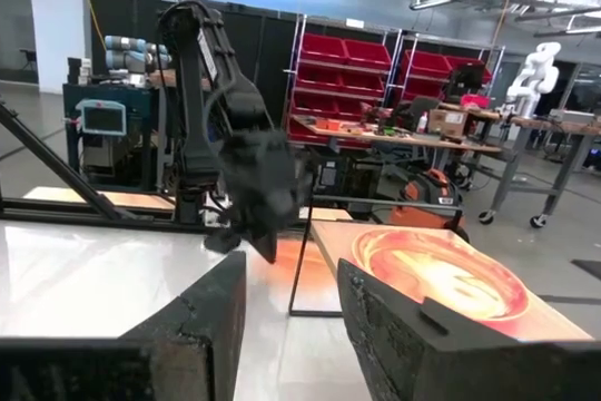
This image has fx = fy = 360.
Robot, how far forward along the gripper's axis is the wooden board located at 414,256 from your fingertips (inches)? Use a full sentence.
Depth-wise, along the approach, the wooden board located at 414,256 lies in front of the fingers by 9.7 inches.
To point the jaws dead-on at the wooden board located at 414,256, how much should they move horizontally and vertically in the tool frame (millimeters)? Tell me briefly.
Go 164 millimeters right and 136 millimeters down.
